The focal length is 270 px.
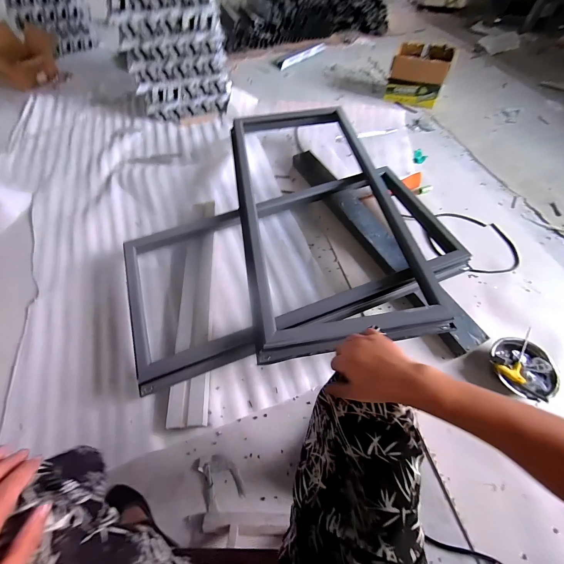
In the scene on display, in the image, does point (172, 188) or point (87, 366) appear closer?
point (87, 366)

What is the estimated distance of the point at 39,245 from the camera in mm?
1146

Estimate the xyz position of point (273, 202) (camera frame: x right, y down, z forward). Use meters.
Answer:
(-0.039, -0.359, 1.228)

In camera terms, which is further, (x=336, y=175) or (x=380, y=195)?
(x=336, y=175)

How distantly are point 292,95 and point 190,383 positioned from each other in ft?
6.133

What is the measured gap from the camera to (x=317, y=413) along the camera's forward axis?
0.471m

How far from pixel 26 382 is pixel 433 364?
1.308m

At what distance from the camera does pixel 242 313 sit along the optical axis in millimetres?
966

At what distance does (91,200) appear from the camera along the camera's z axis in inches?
50.54

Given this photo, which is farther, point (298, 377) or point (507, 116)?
point (507, 116)

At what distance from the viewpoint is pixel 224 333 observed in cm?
92.3

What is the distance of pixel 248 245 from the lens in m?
0.934

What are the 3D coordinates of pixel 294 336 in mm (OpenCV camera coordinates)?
(39, 164, 824)

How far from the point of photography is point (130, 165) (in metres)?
1.382

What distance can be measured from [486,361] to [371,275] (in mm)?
449

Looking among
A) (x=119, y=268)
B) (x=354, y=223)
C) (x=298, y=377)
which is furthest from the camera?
(x=354, y=223)

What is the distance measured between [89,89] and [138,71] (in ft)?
2.070

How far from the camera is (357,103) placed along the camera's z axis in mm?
1725

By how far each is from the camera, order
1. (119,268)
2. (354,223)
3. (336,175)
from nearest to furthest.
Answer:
(119,268)
(354,223)
(336,175)

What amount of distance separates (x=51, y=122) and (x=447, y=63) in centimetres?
237.2

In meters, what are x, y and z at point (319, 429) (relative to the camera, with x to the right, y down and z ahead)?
(0.062, 0.244, 0.450)

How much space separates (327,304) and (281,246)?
360 mm

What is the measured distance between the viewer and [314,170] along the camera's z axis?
52.63 inches
